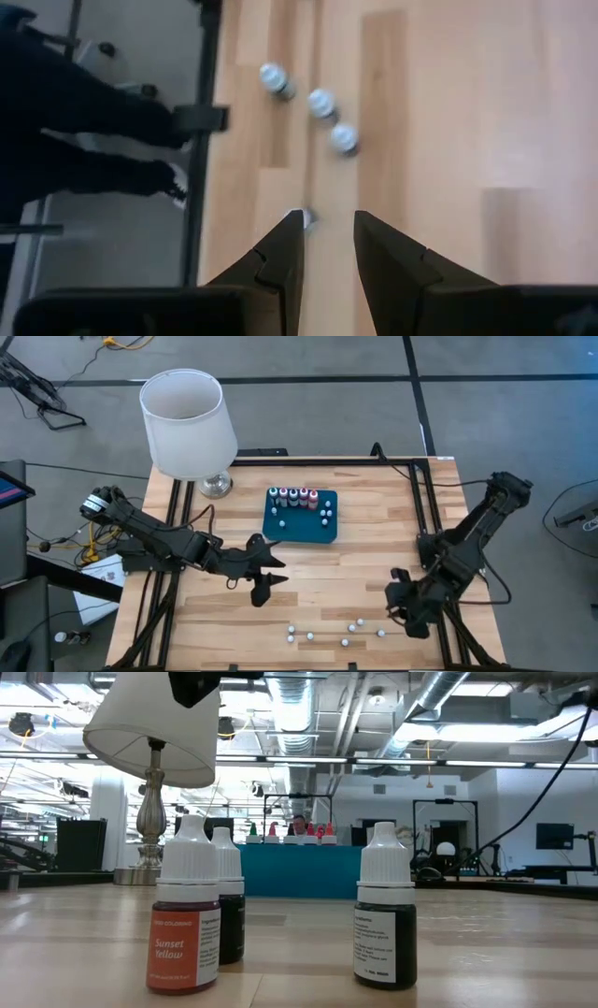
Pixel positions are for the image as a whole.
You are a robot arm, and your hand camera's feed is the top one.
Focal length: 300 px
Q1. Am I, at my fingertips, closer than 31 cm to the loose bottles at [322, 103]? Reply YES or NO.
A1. YES.

